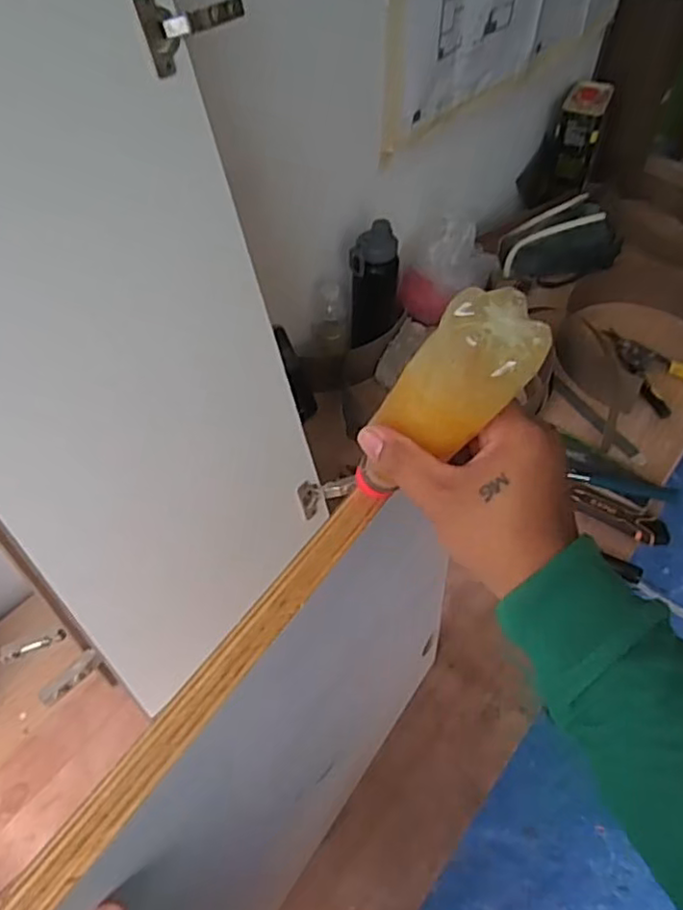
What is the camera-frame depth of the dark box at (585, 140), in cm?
146.3
